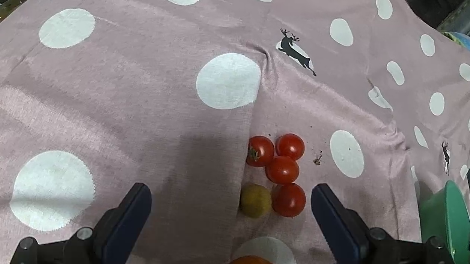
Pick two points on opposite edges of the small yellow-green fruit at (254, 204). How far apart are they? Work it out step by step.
True size ≈ 2.6 cm
Edges: (253, 218), (257, 184)
Size in the image = √((257 − 253)² + (218 − 184)²) = 34 px
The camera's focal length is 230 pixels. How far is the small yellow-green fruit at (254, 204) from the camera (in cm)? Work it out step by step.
Depth = focal length × true size / size in the image = 230 × 2.6 / 34 = 17.6 cm
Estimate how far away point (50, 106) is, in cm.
14.3
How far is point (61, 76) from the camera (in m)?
0.159
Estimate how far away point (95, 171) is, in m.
0.142
